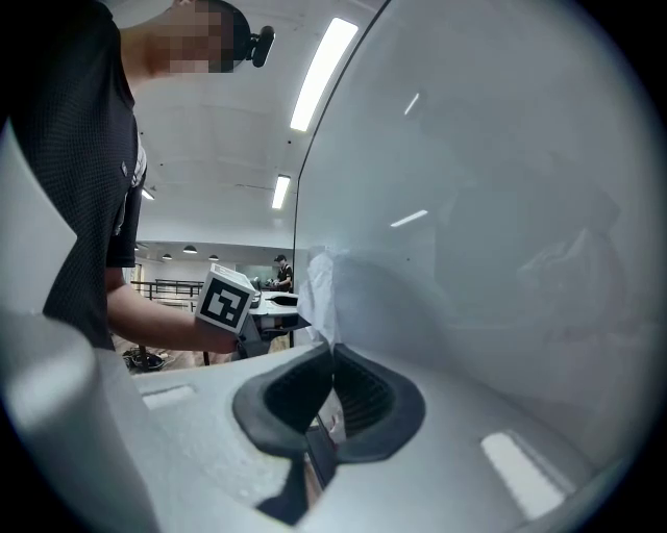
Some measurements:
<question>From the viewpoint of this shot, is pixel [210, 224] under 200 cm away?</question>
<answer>no</answer>
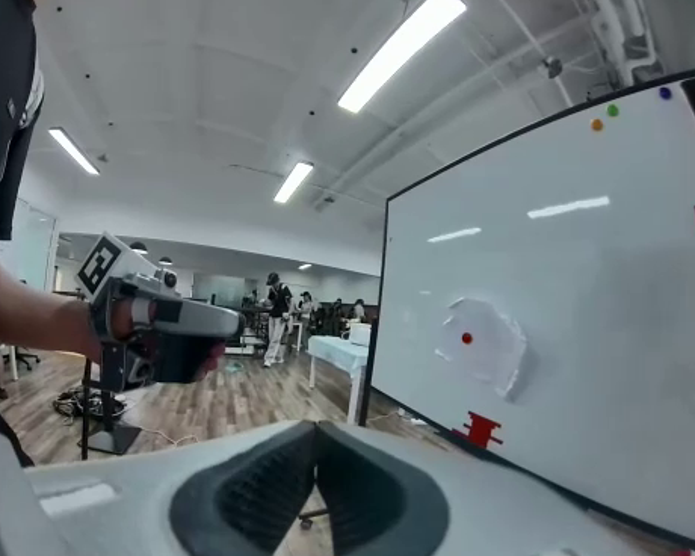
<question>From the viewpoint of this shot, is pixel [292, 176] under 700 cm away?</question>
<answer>yes</answer>
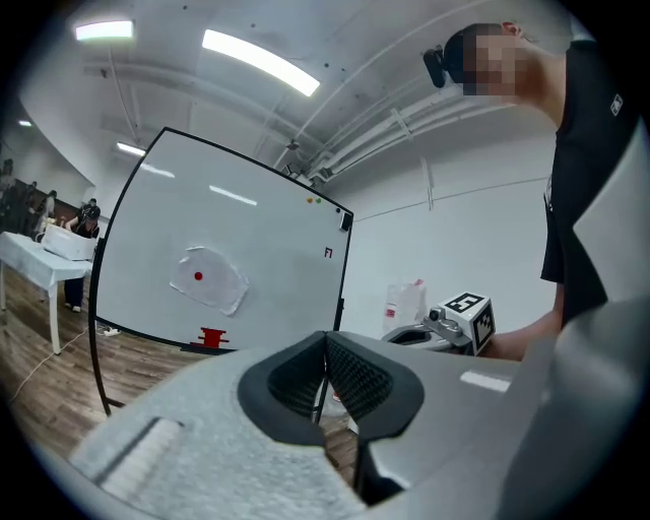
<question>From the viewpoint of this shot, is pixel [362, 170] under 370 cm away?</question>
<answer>yes</answer>
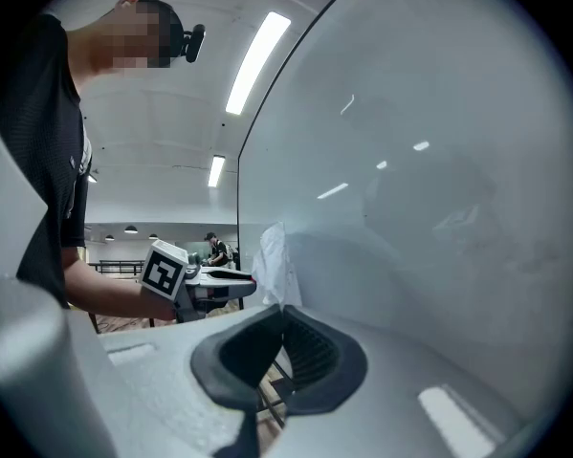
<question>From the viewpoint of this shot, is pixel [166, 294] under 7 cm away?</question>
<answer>no</answer>
